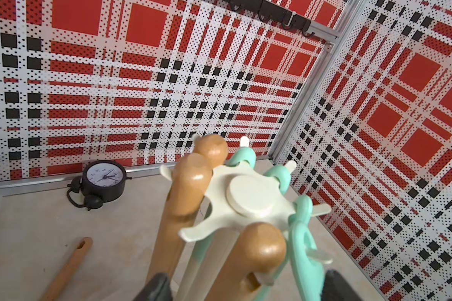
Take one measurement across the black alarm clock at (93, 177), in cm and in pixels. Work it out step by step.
Actual size ≈ 8.6 cm
Endpoints: (87, 165), (105, 201)
Apparent size = √((105 − 87)² + (201 − 165)²) = 40 px
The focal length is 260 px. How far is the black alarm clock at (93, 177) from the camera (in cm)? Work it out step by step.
Distance = focal length × actual size / apparent size = 260 × 8.6 / 40 = 55.9 cm
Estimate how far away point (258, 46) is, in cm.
68.5
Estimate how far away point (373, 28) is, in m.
0.74
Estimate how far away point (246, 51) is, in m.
0.68
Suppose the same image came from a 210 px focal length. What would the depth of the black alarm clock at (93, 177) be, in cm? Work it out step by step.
Distance = focal length × actual size / apparent size = 210 × 8.6 / 40 = 45.1 cm
